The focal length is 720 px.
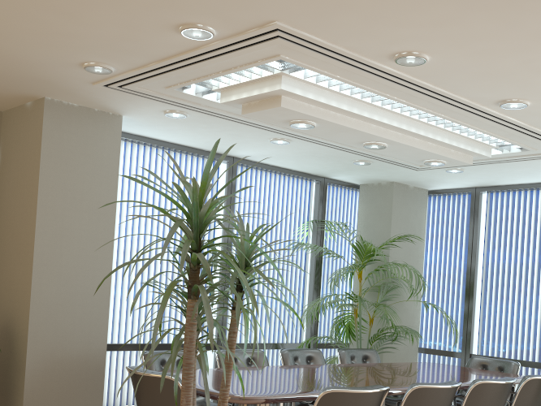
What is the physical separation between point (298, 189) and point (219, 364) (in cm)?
350

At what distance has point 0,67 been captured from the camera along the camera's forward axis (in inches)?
222

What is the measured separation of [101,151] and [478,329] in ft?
18.7

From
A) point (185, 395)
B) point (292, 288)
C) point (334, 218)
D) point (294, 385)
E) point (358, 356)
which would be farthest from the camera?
point (334, 218)

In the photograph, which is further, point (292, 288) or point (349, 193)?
point (349, 193)

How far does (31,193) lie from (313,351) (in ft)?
10.9

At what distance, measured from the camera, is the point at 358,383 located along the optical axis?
18.8 ft

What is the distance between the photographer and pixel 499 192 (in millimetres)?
9714

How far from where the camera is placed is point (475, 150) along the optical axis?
7124mm

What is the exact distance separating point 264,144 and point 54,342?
3.10 meters

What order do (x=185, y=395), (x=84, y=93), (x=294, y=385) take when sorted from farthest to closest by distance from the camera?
1. (x=84, y=93)
2. (x=294, y=385)
3. (x=185, y=395)

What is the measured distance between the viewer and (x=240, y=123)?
273 inches

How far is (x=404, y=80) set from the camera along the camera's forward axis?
17.4 ft

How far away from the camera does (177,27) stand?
4535 millimetres

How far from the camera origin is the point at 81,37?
15.9 feet

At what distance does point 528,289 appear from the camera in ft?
30.1

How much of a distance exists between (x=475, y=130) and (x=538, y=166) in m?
1.89

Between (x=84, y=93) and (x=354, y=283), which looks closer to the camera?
(x=84, y=93)

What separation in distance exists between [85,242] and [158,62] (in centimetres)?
216

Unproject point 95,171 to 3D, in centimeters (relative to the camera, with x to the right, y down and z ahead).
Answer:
(-164, -29, 675)

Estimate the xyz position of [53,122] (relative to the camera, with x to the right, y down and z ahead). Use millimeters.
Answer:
(-1943, -715, 6494)

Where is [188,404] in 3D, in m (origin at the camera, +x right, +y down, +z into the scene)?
(-0.32, 0.80, 2.77)

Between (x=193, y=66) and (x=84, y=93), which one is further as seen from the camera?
(x=84, y=93)
